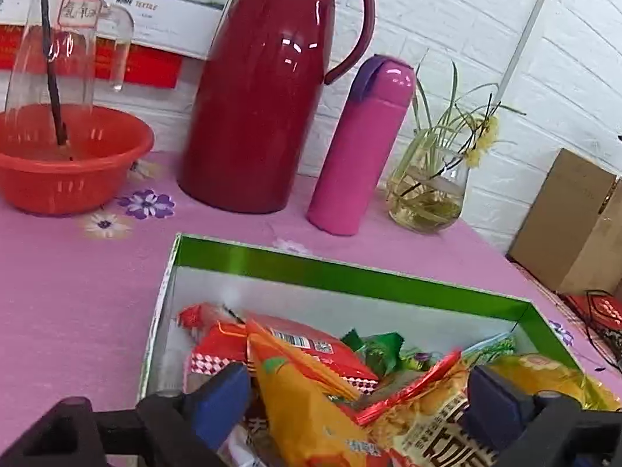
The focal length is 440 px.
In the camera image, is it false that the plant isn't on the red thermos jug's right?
yes
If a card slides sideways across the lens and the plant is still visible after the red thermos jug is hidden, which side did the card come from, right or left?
left
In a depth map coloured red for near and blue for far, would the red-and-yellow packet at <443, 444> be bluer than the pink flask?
no
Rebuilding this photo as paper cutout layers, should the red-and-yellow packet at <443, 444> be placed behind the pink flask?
no
